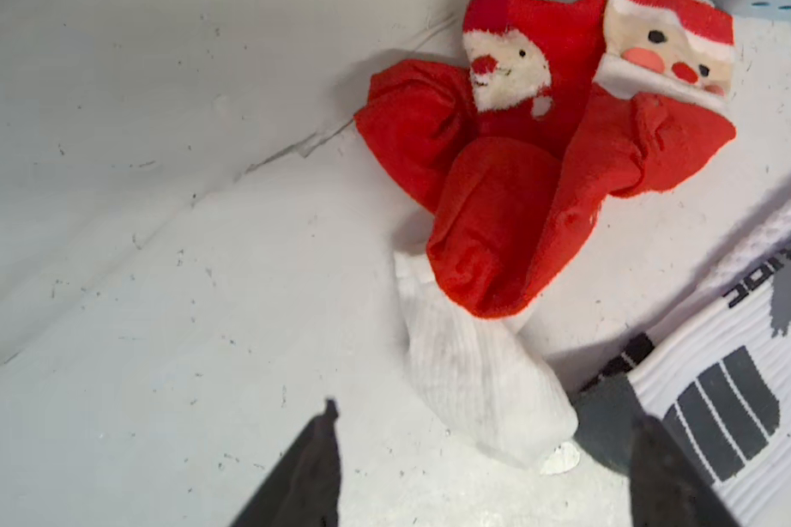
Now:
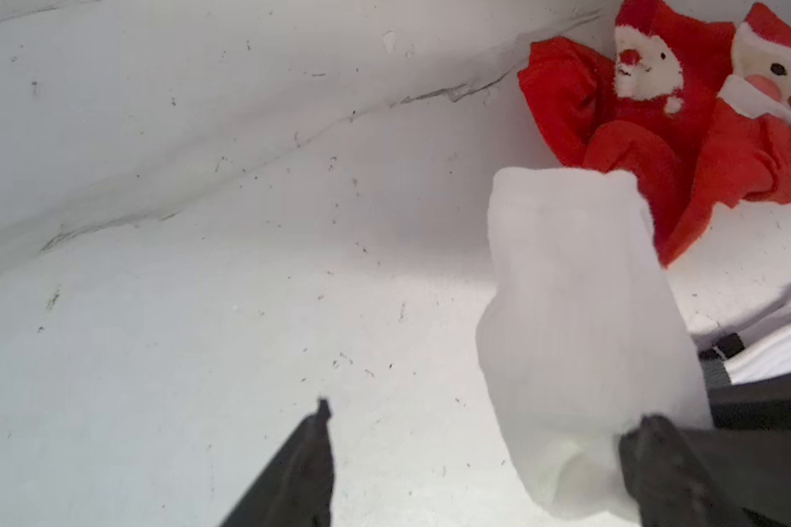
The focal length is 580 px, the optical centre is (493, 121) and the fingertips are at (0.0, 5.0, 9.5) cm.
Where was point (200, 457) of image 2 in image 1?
out of view
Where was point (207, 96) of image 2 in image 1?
[26, 218]
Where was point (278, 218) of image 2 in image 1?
[131, 331]
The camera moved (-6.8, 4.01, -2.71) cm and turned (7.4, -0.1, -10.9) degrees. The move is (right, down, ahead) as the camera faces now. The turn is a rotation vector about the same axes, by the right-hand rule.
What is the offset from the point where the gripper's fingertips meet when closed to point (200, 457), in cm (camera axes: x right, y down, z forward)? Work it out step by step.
Same point in image 1: out of view, so can't triangulate
Estimated depth ≈ 22.5 cm
Right of the camera ≈ -11.4 cm
Down from the camera ≈ 12.2 cm
Offset = (right, down, depth) − fingertips = (-11.4, 12.2, 22.5) − (0.0, 5.0, 9.5) = (-11.4, 7.2, 13.0) cm
Between the fingers? no
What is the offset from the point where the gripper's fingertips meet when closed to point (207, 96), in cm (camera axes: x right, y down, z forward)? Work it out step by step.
Same point in image 1: (26, 218)
Lens distortion: small
With the camera's turn undone = (26, 218) rotated by (-7.4, 0.1, 10.9) degrees = (1, 203)
Shift in x = 1 − 207 = -206 px
Pixels from centre = 1 − 493 = -492 px
Depth = (focal length × move right − pixels from centre × move ahead) ÷ shift = (580 × (-6.8) − (-492) × (-2.71)) ÷ (-206) = (-3944 − 1333.32) ÷ (-206) = -5277.32 ÷ (-206) = 25.6 cm
Right of the camera = (x − centre x) × depth ÷ focal length = (207 − 493) × 25.6 ÷ 580 = -12.6 cm
Down from the camera = (y − centre y) × depth ÷ focal length = (96 − 121) × 25.6 ÷ 580 = -1.1 cm
Offset = (right, down, depth) − fingertips = (-12.6, -1.1, 25.6) − (0.0, 5.0, 9.5) = (-12.6, -6.1, 16.1) cm
Between the fingers? no
